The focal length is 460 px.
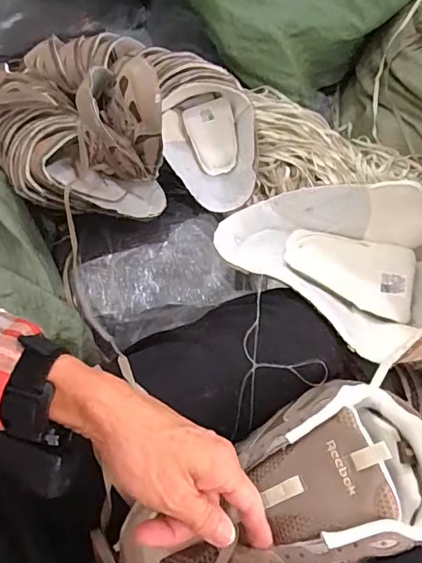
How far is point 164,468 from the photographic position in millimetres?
279

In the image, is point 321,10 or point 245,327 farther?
point 321,10

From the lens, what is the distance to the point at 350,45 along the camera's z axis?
947 millimetres

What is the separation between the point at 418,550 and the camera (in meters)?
0.317

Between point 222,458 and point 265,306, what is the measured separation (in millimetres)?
150

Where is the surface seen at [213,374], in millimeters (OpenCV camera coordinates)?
(1, 73, 380)

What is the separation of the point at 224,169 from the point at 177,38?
1.712 feet

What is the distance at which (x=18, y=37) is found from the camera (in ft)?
3.637

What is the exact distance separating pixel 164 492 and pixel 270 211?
12.21 inches

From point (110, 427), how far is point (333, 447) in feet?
0.499

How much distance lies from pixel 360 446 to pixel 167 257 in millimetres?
478

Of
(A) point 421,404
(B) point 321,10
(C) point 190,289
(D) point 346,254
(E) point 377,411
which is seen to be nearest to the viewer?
(E) point 377,411

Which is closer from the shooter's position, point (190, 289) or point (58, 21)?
point (190, 289)

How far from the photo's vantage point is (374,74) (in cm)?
96.7

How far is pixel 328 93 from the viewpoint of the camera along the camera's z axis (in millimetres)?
1074

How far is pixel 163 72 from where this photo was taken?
79.4 centimetres

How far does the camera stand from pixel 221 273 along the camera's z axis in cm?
76.3

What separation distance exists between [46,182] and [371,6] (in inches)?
29.97

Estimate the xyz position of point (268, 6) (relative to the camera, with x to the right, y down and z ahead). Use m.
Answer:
(0.118, -0.559, 0.898)

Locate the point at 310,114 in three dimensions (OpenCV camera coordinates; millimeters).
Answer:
(202, -341, 917)

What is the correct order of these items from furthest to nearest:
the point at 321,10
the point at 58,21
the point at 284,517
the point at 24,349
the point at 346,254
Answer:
1. the point at 58,21
2. the point at 321,10
3. the point at 346,254
4. the point at 284,517
5. the point at 24,349

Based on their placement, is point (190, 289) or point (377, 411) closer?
point (377, 411)

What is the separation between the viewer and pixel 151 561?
1.125 feet
